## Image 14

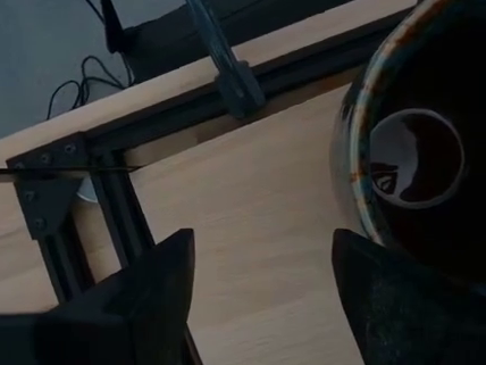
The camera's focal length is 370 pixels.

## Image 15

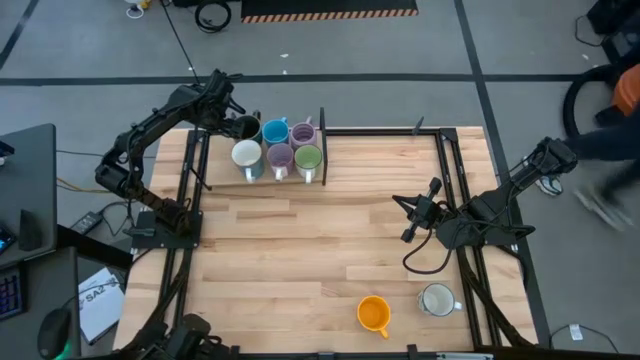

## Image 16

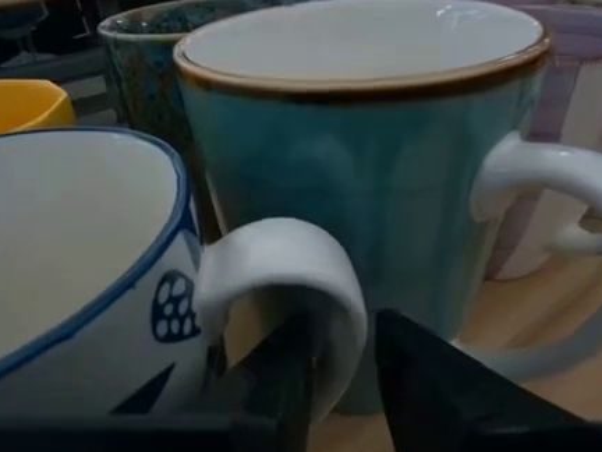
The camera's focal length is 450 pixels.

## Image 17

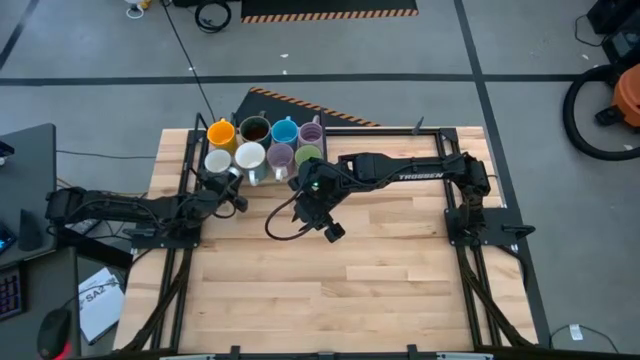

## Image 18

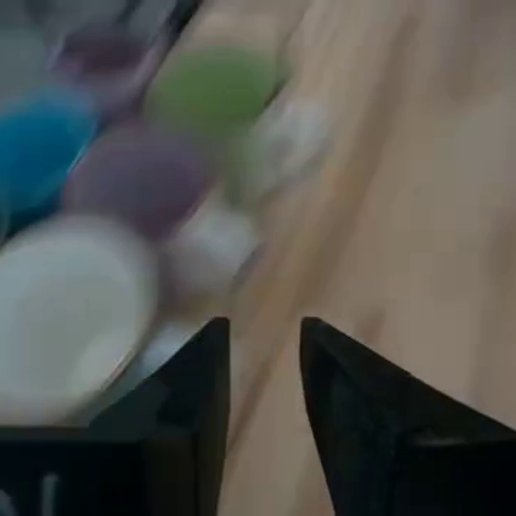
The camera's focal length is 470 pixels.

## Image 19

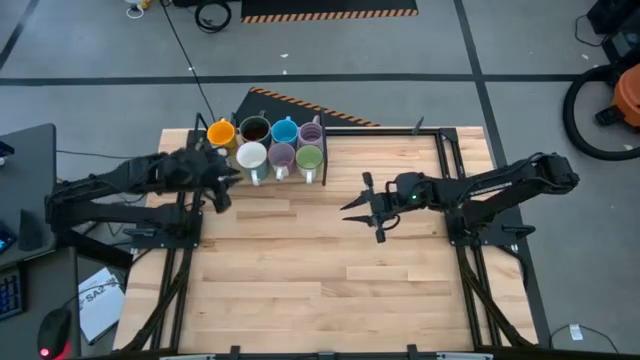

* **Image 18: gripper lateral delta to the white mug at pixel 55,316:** 8.6 centimeters to the left
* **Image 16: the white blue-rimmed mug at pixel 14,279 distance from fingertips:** 10.3 centimeters
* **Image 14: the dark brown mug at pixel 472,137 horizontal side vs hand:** right
